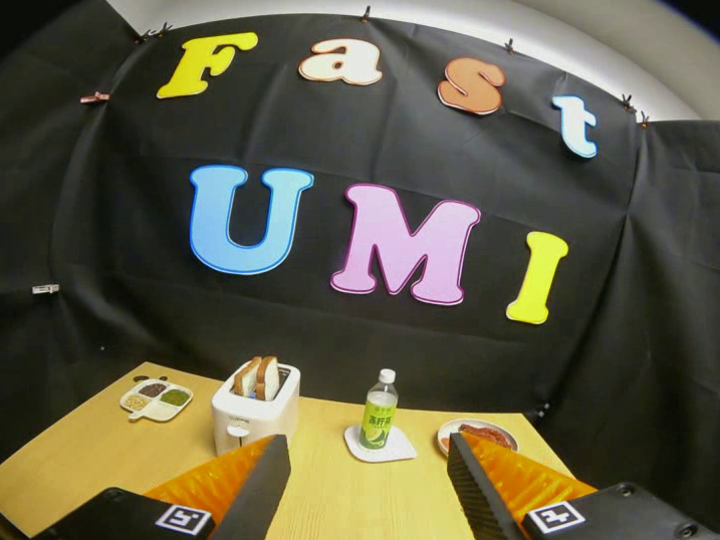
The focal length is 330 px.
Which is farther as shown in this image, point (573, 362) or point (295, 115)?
point (573, 362)

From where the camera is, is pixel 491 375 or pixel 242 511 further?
pixel 491 375

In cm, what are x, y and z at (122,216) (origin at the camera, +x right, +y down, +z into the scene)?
(-68.7, -20.3, 76.5)

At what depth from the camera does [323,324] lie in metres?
0.831

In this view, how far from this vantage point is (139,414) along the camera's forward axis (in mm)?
546

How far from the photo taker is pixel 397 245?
820mm

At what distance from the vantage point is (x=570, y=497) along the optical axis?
0.193 ft

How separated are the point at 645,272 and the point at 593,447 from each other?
2.297 feet

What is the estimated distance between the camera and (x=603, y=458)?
0.695 meters

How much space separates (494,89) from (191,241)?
3.221 feet

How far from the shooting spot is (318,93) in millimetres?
765

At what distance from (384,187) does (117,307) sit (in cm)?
86.0

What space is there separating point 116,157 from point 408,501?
1238 mm

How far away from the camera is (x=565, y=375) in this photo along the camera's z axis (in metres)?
0.931

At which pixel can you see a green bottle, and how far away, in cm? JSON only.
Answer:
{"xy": [379, 411], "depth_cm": 58.4}

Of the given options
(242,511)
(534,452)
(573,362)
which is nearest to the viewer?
(242,511)

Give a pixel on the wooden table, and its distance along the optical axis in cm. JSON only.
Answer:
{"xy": [326, 526], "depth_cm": 35.4}

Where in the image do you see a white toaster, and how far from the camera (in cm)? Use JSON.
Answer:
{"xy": [256, 403], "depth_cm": 48.7}

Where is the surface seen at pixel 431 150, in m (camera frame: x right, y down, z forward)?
(0.181, -0.365, 0.799)

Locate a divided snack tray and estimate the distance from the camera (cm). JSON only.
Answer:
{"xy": [156, 399], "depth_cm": 62.1}

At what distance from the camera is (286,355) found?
2.738 feet
